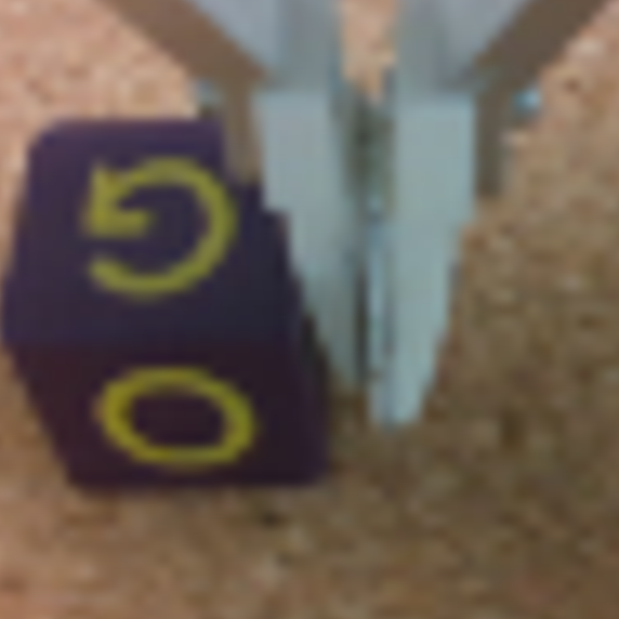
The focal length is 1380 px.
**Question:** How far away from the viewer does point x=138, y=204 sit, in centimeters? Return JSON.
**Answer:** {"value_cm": 24.4}

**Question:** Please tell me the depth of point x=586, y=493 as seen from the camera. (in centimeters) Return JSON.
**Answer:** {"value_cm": 18.1}

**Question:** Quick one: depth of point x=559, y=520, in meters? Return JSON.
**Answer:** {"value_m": 0.180}

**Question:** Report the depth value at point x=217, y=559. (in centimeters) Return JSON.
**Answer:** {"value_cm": 18.1}

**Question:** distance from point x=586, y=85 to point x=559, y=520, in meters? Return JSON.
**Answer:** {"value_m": 0.080}

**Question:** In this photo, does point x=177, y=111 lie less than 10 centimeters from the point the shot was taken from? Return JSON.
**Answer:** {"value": false}

